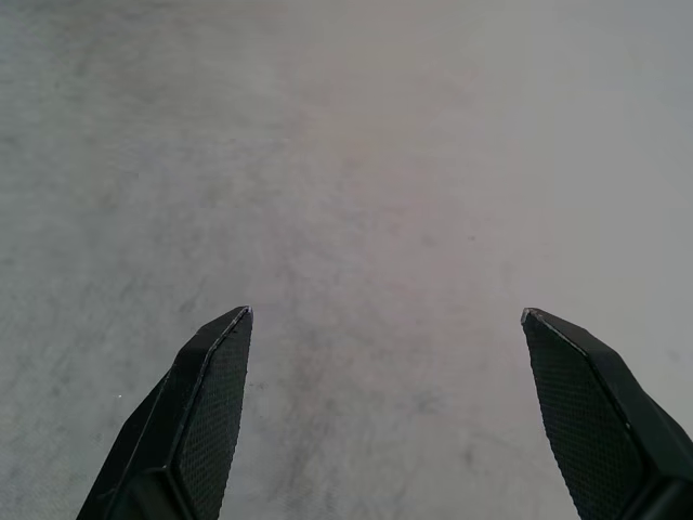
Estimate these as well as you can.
(1) Tell me how far into the scene the point at (436,250) sits, measured from the camera. Measure in cm.
Solution: 17.9
(2) Between the point at (457,273) and the point at (676,469), how far is it, in cm?
Solution: 11.7
(3) Estimate depth: the point at (444,294). Measure in cm.
Solution: 16.9
(4) Compute the depth of the point at (644,455) in camera coordinates. Measure in cm.
Solution: 6.2
(5) dist the point at (100,415) to the point at (444,294), in cm?
Solution: 12.6
(6) Would you say the point at (676,469) or the point at (100,415) is farther from the camera?
Solution: point at (100,415)
(7) Camera distance of the point at (457,273), in cm?
Solution: 17.5
(8) What distance separates the point at (259,140) from the camera, in cm?
Solution: 18.6
